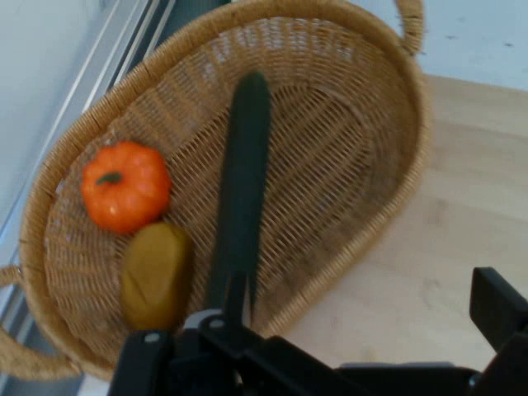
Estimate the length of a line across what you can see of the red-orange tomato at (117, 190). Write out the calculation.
True span ≈ 7.7 cm
Opposite edges: (83, 202), (168, 173)
Span in pixels = √((168 − 83)² + (202 − 173)²) = 90 px
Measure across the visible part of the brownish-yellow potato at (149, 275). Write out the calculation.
True span ≈ 5.7 cm
Opposite edges: (119, 274), (191, 277)
Span in pixels = √((191 − 119)² + (277 − 274)²) = 72 px
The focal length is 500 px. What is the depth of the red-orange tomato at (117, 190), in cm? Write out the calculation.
Depth = focal length × true span ÷ span in pixels = 500 × 7.7 ÷ 90 = 42.8 cm
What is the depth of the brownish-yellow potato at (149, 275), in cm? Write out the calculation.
Depth = focal length × true span ÷ span in pixels = 500 × 5.7 ÷ 72 = 39.6 cm
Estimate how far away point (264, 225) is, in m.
0.438
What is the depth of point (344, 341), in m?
0.387
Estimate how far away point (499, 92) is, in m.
0.438
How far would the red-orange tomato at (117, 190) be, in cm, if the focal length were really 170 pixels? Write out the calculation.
Depth = focal length × true span ÷ span in pixels = 170 × 7.7 ÷ 90 = 14.5 cm
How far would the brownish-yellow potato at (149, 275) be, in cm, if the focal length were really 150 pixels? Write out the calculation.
Depth = focal length × true span ÷ span in pixels = 150 × 5.7 ÷ 72 = 11.9 cm
